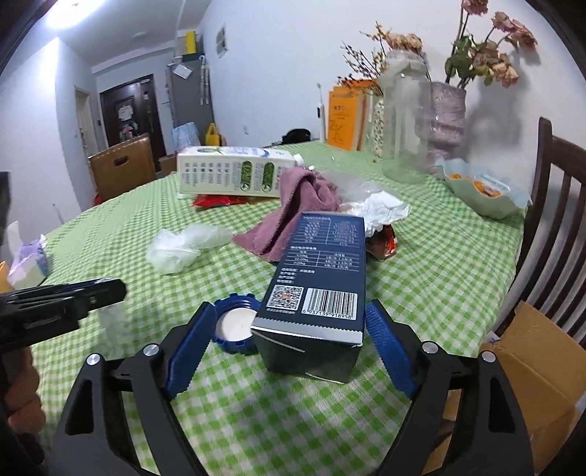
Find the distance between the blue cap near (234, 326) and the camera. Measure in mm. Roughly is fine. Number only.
168
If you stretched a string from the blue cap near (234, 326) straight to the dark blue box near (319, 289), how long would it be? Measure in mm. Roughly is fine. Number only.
83
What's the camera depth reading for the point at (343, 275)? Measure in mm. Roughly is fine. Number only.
136
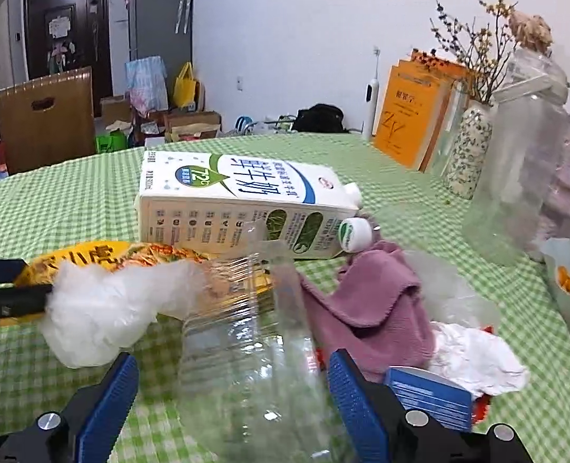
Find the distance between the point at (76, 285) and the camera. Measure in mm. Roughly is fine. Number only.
150
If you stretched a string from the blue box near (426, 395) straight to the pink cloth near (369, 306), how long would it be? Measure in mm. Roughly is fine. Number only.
66
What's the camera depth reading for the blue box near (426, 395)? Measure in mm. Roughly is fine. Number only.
146
